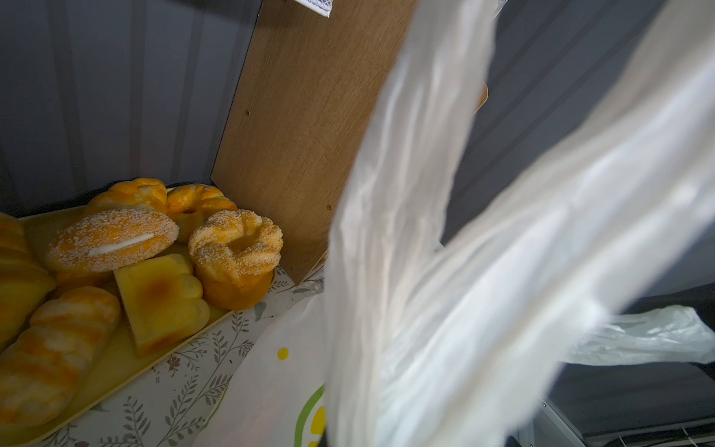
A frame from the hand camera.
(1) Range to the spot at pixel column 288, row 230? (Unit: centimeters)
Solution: 42.2 centimeters
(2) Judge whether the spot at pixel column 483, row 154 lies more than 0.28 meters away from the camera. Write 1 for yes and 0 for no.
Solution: 1
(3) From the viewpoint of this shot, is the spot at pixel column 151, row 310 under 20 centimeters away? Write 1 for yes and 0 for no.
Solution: 0
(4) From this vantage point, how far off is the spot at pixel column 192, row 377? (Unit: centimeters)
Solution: 30.1 centimeters
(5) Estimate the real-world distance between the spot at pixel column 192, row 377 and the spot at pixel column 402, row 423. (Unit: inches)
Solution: 12.8 inches
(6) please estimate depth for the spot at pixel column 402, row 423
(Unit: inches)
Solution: 3.3 inches
